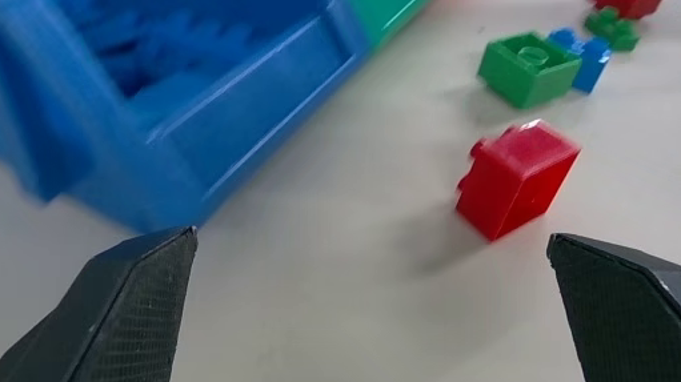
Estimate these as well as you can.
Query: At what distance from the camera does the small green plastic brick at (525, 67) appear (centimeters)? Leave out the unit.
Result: 24
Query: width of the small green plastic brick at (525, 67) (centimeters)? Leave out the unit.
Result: 4
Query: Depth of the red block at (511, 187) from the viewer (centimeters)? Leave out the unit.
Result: 17
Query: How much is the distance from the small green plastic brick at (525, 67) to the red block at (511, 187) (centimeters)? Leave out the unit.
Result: 10
